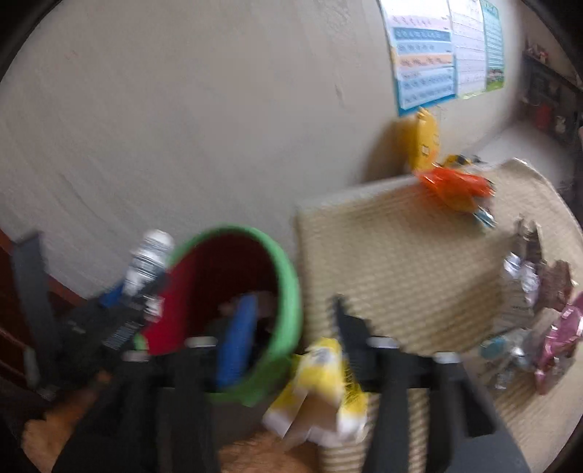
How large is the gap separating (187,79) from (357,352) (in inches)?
17.08

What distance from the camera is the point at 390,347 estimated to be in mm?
72

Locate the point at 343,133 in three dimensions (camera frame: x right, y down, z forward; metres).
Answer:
(0.127, -0.278, 0.499)

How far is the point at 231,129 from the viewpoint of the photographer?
1.254 ft

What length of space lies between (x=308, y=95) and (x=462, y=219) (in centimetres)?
37.9

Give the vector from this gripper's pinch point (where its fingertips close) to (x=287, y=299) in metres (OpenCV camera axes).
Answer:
(-0.006, 0.020, 0.097)

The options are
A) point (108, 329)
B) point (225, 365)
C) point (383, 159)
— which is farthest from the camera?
point (383, 159)

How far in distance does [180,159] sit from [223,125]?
107 mm

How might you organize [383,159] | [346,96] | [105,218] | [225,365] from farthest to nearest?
[383,159], [346,96], [105,218], [225,365]

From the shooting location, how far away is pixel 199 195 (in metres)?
0.446

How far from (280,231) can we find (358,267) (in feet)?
1.296

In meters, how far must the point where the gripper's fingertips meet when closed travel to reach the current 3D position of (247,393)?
0.138

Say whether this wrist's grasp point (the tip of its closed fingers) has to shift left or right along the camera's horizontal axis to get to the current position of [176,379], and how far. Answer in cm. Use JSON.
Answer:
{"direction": "left", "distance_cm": 3.7}

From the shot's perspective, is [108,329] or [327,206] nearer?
[108,329]

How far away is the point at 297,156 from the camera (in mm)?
492

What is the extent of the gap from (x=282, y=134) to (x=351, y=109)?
19.1 cm

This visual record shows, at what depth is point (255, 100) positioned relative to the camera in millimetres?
362

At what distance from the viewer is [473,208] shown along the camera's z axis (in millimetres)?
215

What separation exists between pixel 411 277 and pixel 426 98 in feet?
2.170

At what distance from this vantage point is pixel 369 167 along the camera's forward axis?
617mm

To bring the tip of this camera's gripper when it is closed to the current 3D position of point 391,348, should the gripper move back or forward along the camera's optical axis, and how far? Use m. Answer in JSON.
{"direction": "back", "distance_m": 0.058}

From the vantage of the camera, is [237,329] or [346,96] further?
[346,96]

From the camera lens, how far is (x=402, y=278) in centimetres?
22.9

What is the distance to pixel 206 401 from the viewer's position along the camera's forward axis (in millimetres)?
49

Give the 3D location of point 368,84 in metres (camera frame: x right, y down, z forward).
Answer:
(0.189, -0.396, 0.424)

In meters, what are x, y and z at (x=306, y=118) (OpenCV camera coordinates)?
(0.032, -0.277, 0.434)

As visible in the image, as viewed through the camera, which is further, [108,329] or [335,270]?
[335,270]
